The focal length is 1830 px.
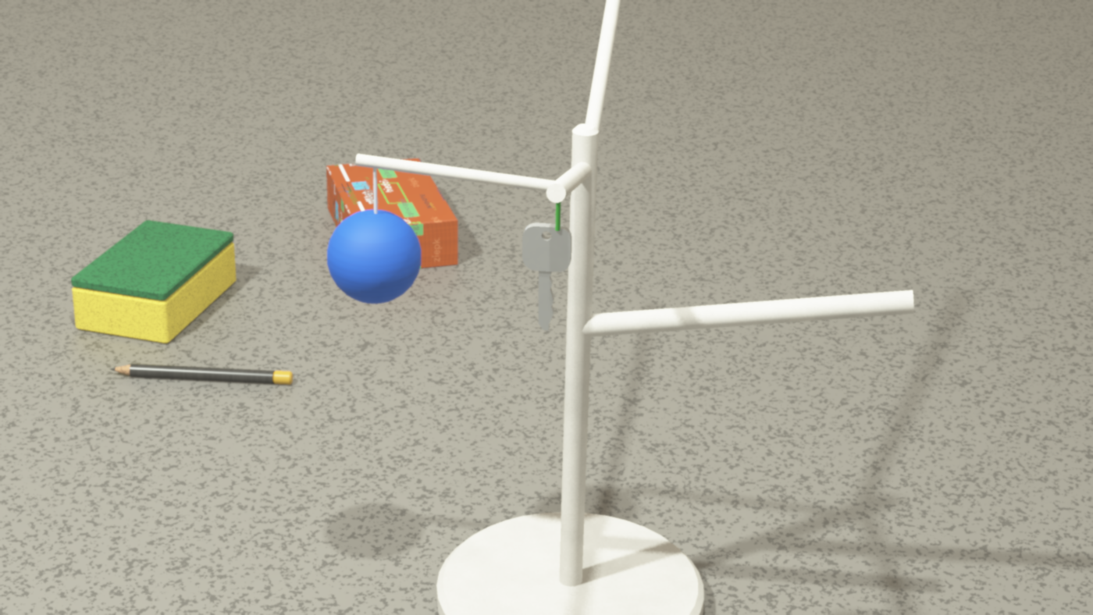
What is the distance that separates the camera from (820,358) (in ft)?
3.732

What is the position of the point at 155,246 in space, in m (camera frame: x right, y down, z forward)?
(-0.253, -0.040, 1.181)

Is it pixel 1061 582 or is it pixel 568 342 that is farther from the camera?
pixel 1061 582

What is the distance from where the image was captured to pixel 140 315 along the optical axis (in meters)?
1.130

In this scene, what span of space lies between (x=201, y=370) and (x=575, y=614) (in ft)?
1.096

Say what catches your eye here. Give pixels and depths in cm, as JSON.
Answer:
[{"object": "key", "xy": [546, 261], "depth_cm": 72.2}, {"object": "sponge", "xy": [154, 281], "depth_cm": 113.3}]

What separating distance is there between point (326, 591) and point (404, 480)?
111 millimetres

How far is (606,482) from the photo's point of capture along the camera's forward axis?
99.8 cm

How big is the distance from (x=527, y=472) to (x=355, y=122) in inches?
22.51

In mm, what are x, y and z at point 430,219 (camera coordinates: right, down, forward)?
(-78, -59, 1235)

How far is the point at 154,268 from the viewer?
45.27 inches

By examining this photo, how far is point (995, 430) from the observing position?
1.060 metres

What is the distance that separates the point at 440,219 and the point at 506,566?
0.389m

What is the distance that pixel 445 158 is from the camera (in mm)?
1433

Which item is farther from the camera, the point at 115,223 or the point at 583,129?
the point at 115,223

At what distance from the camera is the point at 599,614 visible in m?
0.863

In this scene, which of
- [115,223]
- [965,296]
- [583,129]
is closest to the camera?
[583,129]

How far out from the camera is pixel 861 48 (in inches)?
67.47
